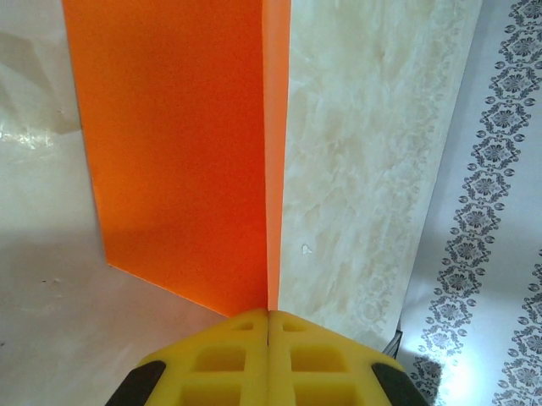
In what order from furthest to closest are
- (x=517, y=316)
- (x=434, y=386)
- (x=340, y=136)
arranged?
1. (x=434, y=386)
2. (x=517, y=316)
3. (x=340, y=136)

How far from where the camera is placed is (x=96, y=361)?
0.109m

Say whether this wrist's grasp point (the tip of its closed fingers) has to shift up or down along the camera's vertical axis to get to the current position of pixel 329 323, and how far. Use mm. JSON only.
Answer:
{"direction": "down", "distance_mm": 69}

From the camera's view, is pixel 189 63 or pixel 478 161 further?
pixel 478 161

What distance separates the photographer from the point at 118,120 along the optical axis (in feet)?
0.273

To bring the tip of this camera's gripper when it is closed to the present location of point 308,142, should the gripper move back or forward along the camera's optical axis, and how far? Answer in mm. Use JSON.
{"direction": "forward", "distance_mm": 94}

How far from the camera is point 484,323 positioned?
0.577 m

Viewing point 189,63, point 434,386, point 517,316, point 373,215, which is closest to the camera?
point 189,63

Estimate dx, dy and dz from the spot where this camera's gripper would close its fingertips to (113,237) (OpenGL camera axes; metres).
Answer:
(-0.046, 0.025, -0.005)

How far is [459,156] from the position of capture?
1.957 ft

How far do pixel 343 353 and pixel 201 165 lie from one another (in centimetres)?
5.2

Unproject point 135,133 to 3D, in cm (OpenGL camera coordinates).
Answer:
(-3.3, 1.8, -8.3)

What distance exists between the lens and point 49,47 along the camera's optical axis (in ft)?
0.257

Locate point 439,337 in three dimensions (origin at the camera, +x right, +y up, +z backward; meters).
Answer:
(0.327, -0.248, -0.619)

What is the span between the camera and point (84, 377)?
0.107m

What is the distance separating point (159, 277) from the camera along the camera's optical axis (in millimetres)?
98

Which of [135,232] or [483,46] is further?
[483,46]

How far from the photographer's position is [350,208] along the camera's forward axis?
26.4 cm

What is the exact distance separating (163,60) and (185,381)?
0.066 meters

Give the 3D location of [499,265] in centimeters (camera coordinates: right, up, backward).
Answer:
(40.0, -10.2, -56.4)

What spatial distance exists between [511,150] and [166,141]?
2.129 ft

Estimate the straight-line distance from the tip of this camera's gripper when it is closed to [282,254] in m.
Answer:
0.100

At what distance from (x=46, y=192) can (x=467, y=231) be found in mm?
657

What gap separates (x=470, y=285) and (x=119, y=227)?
65.4 centimetres

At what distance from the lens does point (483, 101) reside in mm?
576

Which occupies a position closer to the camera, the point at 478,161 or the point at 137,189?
the point at 137,189

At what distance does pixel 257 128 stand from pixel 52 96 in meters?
0.053
